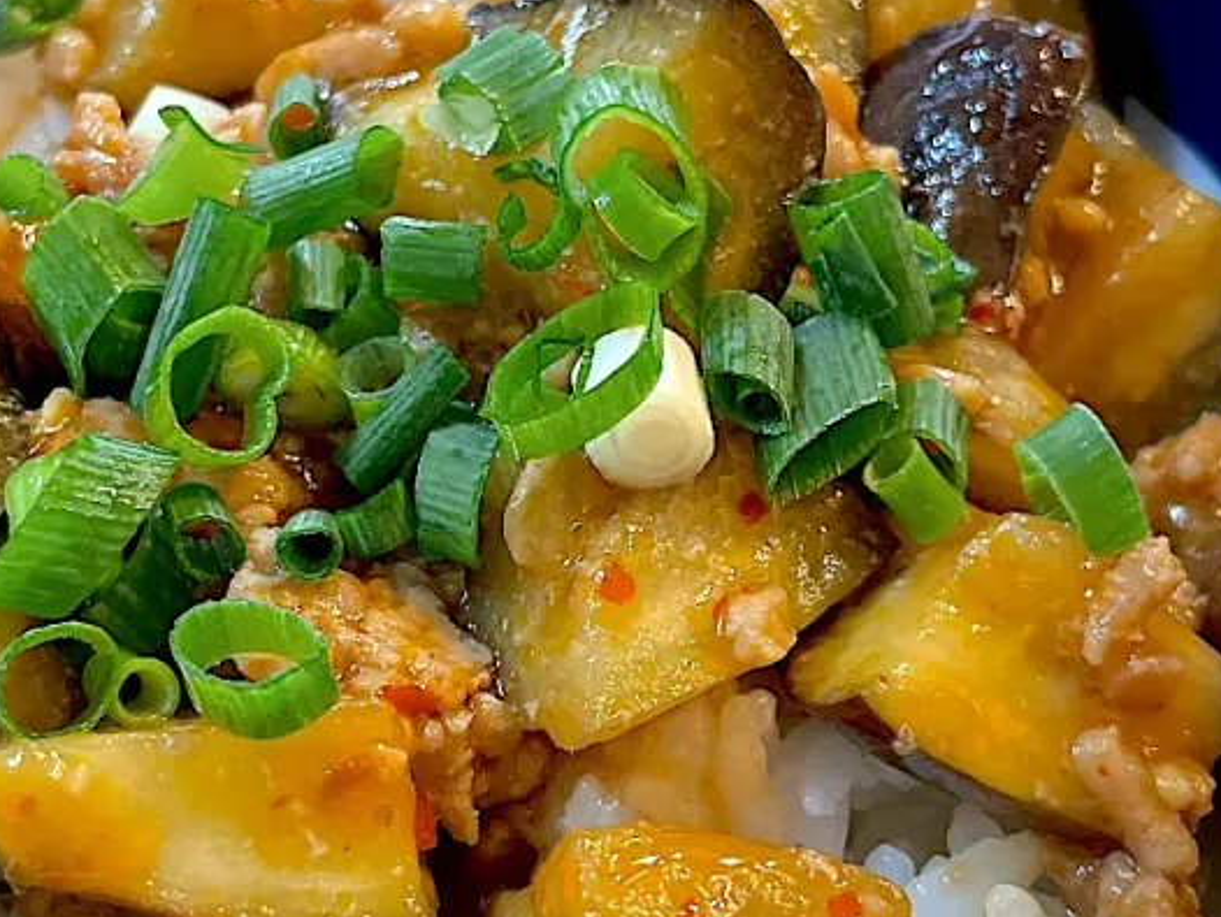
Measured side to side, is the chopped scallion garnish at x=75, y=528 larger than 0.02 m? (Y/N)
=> N
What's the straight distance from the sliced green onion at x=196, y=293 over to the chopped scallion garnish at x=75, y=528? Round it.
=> Best guess: 0.02 m.
